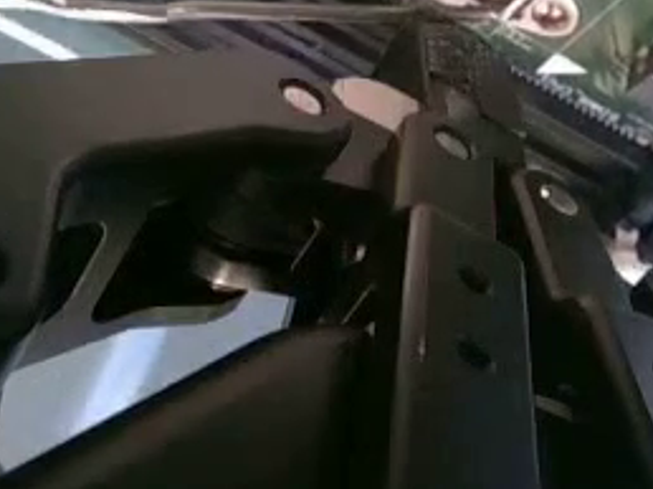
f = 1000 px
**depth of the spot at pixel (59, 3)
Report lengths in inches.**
7.1 in.

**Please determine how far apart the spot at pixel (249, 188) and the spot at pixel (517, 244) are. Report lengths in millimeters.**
32 mm.

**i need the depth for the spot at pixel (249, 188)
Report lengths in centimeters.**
10.6 cm.

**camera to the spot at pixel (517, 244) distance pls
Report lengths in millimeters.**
114 mm.

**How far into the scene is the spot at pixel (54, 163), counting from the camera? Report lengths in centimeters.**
8.4 cm.

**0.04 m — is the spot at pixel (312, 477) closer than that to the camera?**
No.

